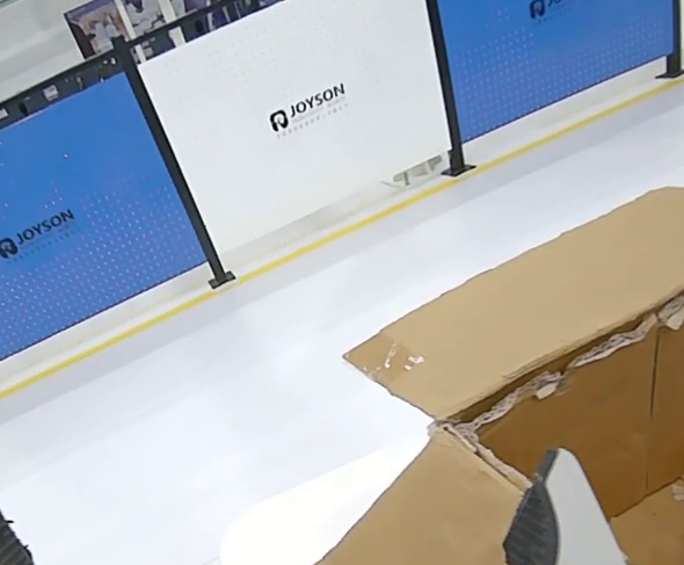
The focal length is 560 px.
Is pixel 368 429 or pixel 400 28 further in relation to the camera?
pixel 400 28

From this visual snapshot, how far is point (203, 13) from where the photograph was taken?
2.777 m

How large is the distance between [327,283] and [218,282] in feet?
2.194

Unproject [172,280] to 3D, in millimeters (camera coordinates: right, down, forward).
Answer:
(-892, -25, 2947)

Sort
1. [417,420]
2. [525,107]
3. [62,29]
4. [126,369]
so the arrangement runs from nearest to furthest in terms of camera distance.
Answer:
[417,420] → [126,369] → [525,107] → [62,29]

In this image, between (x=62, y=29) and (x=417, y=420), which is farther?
(x=62, y=29)

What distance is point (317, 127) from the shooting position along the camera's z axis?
9.642 ft

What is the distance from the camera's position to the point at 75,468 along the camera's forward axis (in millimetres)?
1790

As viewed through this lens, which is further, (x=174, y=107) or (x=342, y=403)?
(x=174, y=107)

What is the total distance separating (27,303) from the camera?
8.607 feet

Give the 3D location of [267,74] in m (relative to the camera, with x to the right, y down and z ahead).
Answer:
(-0.351, -0.933, 2.794)

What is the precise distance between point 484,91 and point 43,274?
2406mm

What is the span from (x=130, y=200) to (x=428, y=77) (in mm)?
1573

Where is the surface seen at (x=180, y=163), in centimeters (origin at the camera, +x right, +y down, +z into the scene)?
(-76.3, -56.3, 274.2)

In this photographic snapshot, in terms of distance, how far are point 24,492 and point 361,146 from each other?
225.4 cm

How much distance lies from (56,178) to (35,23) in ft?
23.781

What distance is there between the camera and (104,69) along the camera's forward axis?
8.564 feet

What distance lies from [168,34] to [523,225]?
1777 mm

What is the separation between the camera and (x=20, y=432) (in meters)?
2.124

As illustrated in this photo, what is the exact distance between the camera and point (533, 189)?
9.132 ft

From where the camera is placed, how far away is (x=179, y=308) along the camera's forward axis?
277.9cm

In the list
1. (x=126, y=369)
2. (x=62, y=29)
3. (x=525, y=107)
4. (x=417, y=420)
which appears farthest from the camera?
(x=62, y=29)

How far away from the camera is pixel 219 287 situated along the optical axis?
2863 millimetres
